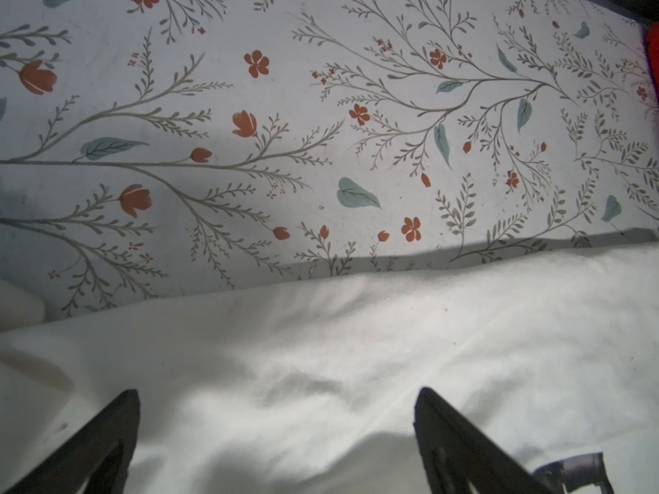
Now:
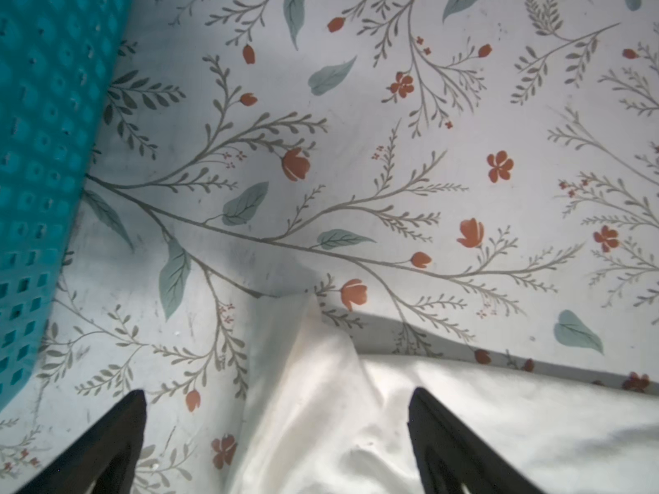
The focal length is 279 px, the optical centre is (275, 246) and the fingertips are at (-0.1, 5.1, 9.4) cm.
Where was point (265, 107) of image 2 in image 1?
out of view
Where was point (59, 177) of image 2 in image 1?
out of view
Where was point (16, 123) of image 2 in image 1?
out of view
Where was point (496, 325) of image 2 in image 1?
[286, 202]
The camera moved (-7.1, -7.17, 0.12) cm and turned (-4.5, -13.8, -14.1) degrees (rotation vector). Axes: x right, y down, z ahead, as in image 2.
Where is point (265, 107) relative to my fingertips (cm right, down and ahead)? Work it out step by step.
In image 1: out of view, so can't triangulate
Estimated depth ~ 15.4 cm
Right of the camera ~ -0.6 cm
Down from the camera ~ -7.2 cm
From the fingertips = (right, down, depth) - fingertips = (-0.6, -7.2, 15.4) - (-0.1, 5.1, 9.4) = (-0.5, -12.3, 6.0) cm
Between the fingers? no
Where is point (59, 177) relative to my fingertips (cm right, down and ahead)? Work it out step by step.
In image 1: out of view, so can't triangulate
Estimated depth ~ 12.1 cm
Right of the camera ~ -9.4 cm
Down from the camera ~ -2.8 cm
From the fingertips = (right, down, depth) - fingertips = (-9.4, -2.8, 12.1) - (-0.1, 5.1, 9.4) = (-9.3, -7.9, 2.7) cm
Between the fingers? no
